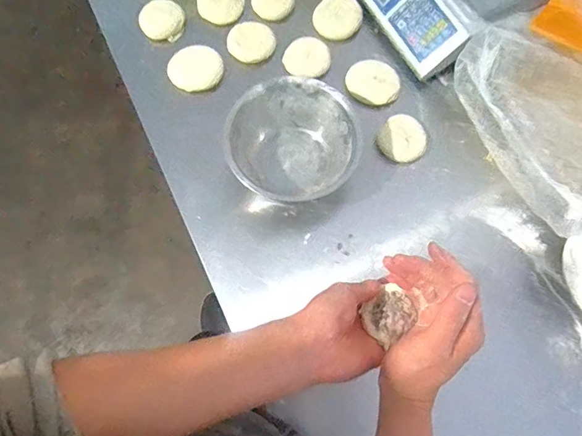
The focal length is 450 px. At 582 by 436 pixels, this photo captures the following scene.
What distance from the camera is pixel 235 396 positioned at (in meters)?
0.379

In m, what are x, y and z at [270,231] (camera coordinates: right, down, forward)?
(-0.034, 0.022, 0.737)

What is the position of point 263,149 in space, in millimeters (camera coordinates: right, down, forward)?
(-46, -114, 749)

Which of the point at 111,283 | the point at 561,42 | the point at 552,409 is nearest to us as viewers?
the point at 552,409

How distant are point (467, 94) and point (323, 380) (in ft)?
1.803

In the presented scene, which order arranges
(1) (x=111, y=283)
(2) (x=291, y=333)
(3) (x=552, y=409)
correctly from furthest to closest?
(1) (x=111, y=283), (3) (x=552, y=409), (2) (x=291, y=333)

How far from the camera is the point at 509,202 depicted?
0.742 meters

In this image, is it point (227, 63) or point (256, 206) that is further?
point (227, 63)

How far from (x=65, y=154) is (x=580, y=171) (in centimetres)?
174.6

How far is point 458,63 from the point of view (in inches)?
28.86

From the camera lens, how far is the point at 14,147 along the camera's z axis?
5.868 feet

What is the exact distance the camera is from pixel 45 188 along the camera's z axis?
1741 mm

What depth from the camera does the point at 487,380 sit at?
2.230 feet

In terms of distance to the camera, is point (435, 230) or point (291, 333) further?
point (435, 230)

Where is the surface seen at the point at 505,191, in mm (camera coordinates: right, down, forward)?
(357, -45, 747)

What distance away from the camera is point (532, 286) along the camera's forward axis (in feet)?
2.322

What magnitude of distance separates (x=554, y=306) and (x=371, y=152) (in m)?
0.376

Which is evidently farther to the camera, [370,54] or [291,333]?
[370,54]

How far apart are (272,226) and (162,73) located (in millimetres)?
349

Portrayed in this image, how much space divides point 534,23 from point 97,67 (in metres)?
1.640

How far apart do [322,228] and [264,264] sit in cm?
11.1

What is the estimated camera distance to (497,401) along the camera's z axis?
668 millimetres

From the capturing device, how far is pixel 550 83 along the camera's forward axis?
0.702 m
